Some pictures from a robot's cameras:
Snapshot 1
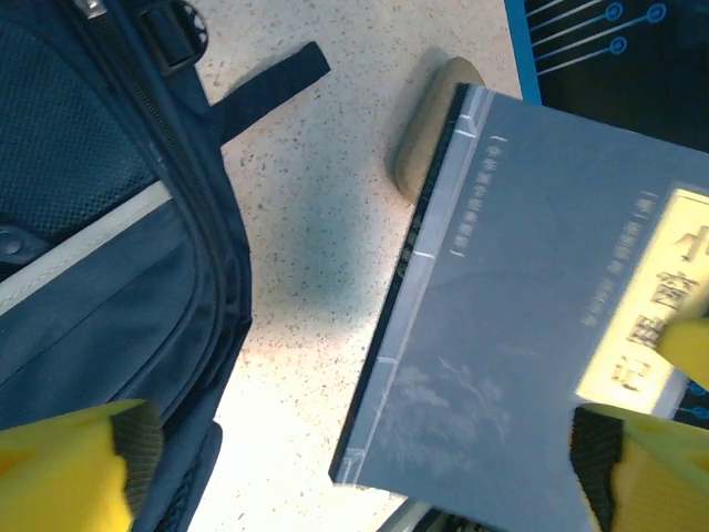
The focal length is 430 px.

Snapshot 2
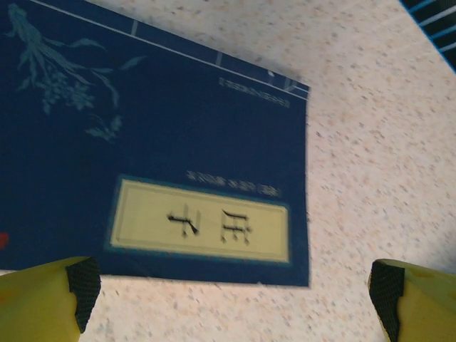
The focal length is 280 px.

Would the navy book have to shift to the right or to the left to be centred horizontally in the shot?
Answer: Right
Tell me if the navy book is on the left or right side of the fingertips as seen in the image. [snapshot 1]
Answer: Right
